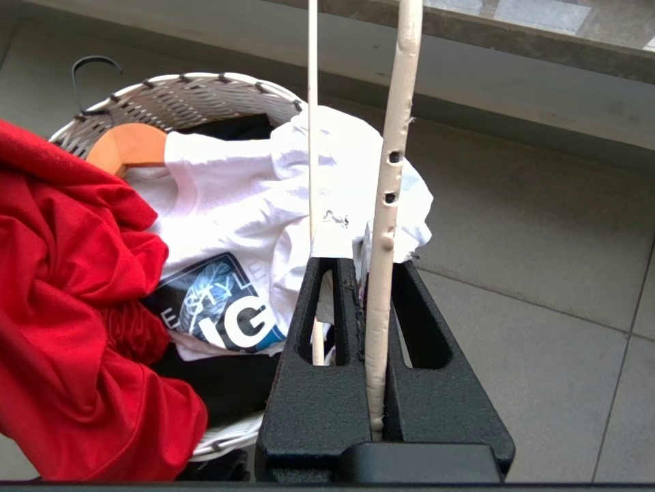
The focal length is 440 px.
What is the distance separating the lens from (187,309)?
37.2 cm

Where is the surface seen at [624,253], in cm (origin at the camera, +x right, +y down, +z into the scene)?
(43.1, 1.1, 64.8)

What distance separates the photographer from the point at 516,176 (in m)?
0.68

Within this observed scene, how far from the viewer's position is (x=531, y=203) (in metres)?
0.68

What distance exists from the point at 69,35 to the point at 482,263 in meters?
0.86

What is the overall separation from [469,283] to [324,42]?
401mm

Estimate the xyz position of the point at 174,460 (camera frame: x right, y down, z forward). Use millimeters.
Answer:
(-114, 160, 327)

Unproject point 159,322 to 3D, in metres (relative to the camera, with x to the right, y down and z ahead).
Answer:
(-0.142, 0.066, 0.375)

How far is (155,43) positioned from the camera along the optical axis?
762 mm

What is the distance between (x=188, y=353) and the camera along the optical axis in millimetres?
391

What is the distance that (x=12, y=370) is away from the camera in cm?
30.5

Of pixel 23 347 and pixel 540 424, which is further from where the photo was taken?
pixel 540 424

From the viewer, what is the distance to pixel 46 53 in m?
0.84

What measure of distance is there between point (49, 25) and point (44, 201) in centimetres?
71.8

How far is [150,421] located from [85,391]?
0.172ft

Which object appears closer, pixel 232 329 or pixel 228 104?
pixel 232 329

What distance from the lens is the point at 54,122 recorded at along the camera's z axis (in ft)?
2.70

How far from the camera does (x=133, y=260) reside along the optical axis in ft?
1.11

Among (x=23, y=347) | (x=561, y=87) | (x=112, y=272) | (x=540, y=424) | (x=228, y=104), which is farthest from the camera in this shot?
(x=540, y=424)

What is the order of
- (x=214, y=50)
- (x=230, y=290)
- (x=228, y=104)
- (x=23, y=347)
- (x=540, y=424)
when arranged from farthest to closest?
(x=214, y=50) → (x=540, y=424) → (x=228, y=104) → (x=230, y=290) → (x=23, y=347)

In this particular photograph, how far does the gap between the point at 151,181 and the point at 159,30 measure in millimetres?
413

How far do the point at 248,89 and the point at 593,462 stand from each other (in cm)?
66.0

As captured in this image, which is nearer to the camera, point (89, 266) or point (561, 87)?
point (89, 266)
